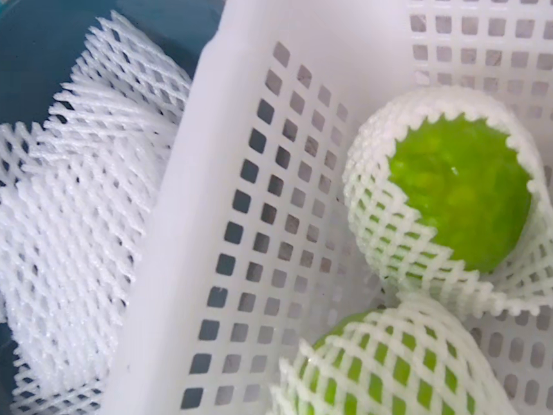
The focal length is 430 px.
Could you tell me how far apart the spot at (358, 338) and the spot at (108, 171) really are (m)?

0.140m

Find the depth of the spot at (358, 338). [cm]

13.3cm

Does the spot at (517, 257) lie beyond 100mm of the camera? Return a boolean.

True

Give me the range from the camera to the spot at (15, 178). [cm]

25.5cm

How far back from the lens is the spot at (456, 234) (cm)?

13.4cm

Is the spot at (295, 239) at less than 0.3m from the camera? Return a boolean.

True

